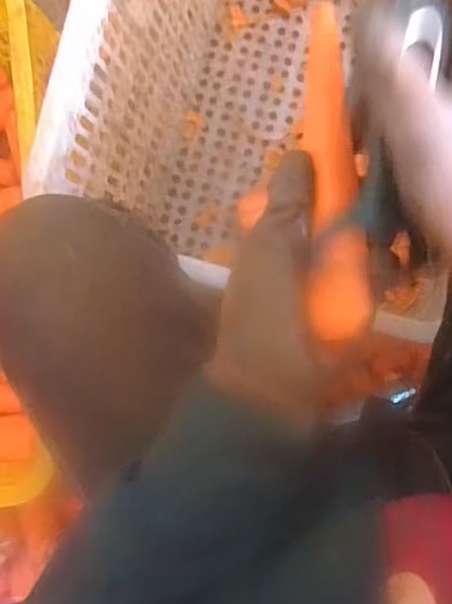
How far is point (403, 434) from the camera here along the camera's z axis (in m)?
0.38

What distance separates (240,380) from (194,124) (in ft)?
2.13

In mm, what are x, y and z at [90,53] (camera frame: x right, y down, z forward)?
(-125, -240, 599)

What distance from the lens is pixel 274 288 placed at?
296 mm

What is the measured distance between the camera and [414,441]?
1.207 ft

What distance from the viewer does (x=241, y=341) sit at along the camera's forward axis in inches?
11.75

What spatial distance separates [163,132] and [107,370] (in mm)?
492

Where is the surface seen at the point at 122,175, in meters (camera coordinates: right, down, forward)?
(-0.118, -0.154, 0.750)

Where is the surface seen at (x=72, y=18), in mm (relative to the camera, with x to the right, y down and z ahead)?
(-136, -263, 579)

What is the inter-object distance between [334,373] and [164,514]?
0.11 metres

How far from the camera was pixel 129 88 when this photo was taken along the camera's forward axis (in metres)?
0.71

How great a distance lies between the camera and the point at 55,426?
0.43 metres

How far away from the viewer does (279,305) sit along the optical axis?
296 mm

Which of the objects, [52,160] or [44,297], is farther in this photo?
[52,160]

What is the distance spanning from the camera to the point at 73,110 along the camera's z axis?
59.7cm

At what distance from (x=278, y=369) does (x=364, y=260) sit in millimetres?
70

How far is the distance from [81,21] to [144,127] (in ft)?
0.67

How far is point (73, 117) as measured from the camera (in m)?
0.60

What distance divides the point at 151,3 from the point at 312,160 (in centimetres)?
49.7

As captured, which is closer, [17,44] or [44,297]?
[44,297]
